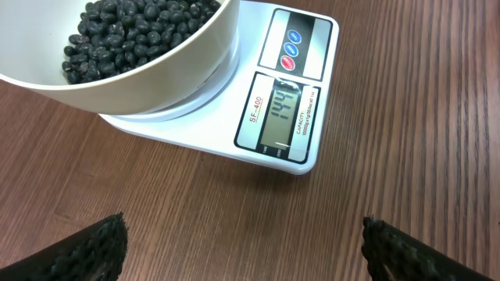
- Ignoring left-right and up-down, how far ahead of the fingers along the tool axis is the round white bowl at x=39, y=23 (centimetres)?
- 13.9 cm
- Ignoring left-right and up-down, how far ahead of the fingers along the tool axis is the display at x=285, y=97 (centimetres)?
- 12.8 cm
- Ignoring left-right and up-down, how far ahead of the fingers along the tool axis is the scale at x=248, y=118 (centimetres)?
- 11.5 cm
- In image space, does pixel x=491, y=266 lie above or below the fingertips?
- Below
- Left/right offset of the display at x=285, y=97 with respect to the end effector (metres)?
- Right: 0.028 m
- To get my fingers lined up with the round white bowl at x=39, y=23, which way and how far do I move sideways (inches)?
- Left: 6.3 in
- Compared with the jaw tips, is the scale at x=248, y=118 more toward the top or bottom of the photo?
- Top
